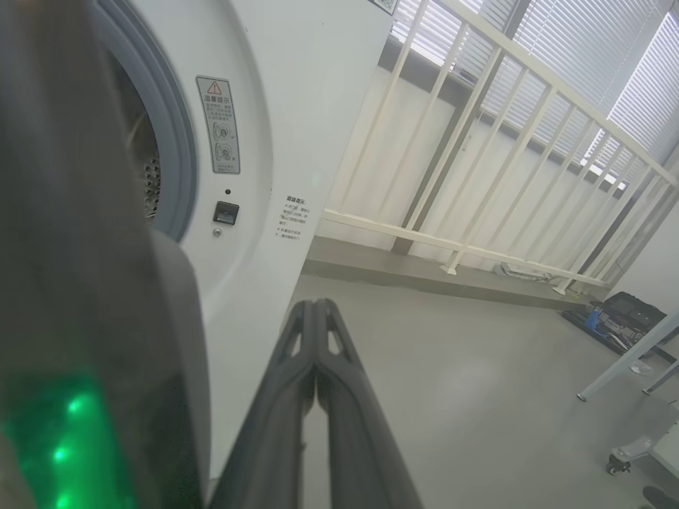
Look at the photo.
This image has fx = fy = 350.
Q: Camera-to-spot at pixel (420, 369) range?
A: 103 centimeters, roughly.
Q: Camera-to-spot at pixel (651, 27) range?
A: 148 centimeters, roughly.
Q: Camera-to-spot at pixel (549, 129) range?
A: 140 centimeters, roughly.
